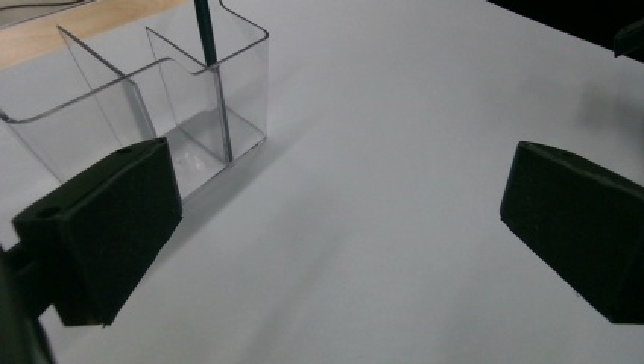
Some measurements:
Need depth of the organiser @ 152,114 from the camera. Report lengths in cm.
About 15 centimetres from the camera.
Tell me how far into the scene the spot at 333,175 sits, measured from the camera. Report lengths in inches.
About 10 inches.
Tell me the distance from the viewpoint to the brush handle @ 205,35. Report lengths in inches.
About 8 inches.
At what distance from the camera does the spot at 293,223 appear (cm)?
22 centimetres or so.
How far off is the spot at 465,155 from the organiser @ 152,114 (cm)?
Looks like 23 centimetres.
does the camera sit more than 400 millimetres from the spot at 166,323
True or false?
False
